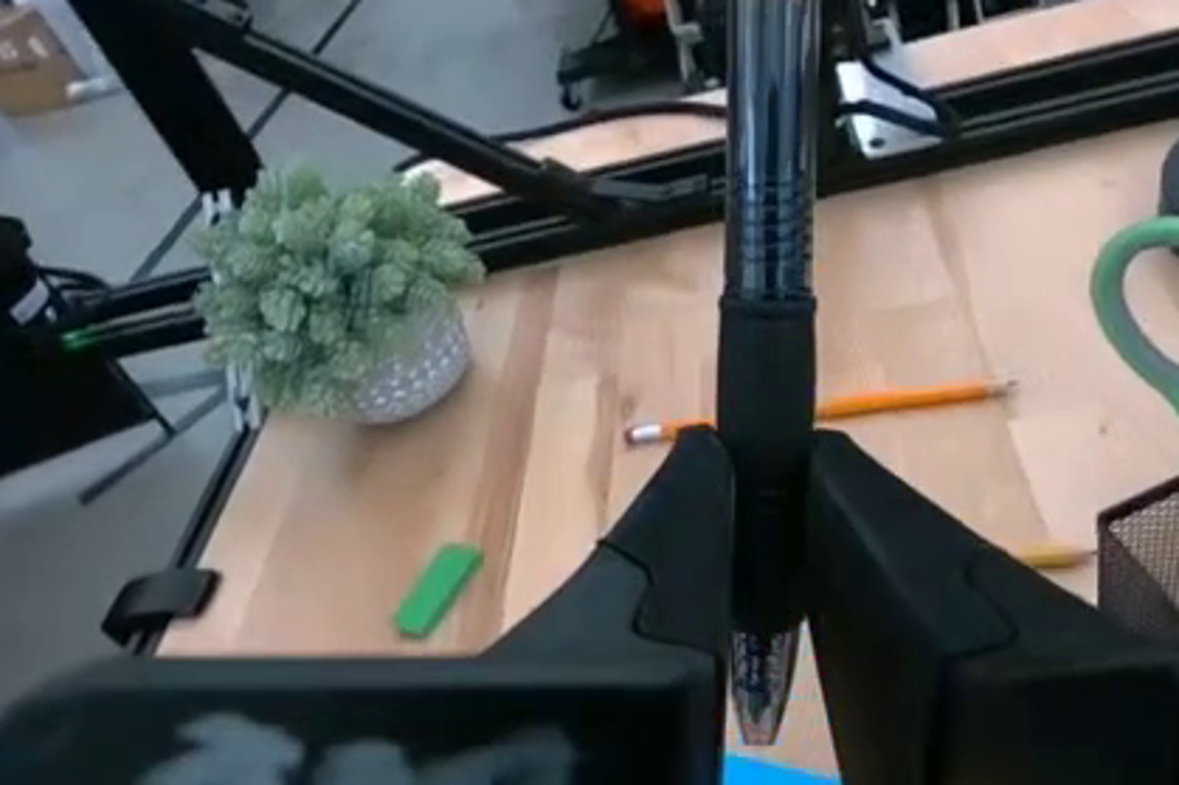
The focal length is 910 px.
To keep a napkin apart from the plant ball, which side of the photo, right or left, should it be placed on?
Right
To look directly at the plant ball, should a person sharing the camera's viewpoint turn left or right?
Left
